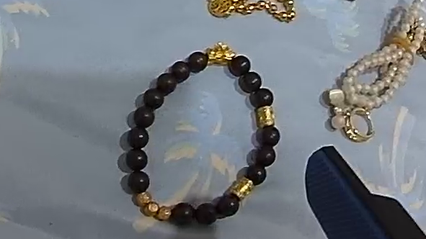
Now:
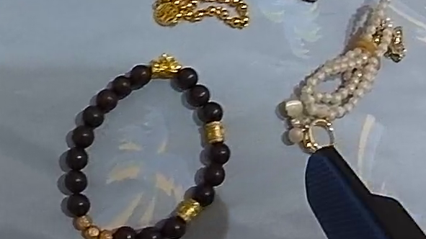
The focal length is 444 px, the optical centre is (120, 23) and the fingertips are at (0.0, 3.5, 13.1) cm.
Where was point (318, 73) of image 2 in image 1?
[358, 65]
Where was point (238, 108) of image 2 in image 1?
[287, 95]
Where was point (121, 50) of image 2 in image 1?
[176, 37]
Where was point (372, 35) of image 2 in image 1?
[406, 33]
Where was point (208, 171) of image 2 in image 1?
[259, 153]
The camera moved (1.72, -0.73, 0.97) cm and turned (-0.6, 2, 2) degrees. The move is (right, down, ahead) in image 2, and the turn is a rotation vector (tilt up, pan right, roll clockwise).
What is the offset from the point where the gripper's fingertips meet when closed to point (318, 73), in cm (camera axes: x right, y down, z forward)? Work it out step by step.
Match in image 1: (358, 65)
Lens distortion: too large to triangulate
Estimated depth ≈ 16.3 cm
Right of the camera ≈ 7.9 cm
Down from the camera ≈ 2.0 cm
From the fingertips = (right, down, depth) - fingertips = (7.9, 2.0, 16.3) - (0.0, 3.5, 13.1) = (7.9, -1.5, 3.2) cm
Between the fingers? no
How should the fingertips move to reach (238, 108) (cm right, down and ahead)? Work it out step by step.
Match in image 1: (287, 95)
Lens distortion: too large to triangulate
Estimated depth ≈ 16.3 cm
Right of the camera ≈ 4.5 cm
Down from the camera ≈ 3.2 cm
From the fingertips = (right, down, depth) - fingertips = (4.5, 3.2, 16.3) - (0.0, 3.5, 13.1) = (4.5, -0.3, 3.2) cm
Between the fingers? no
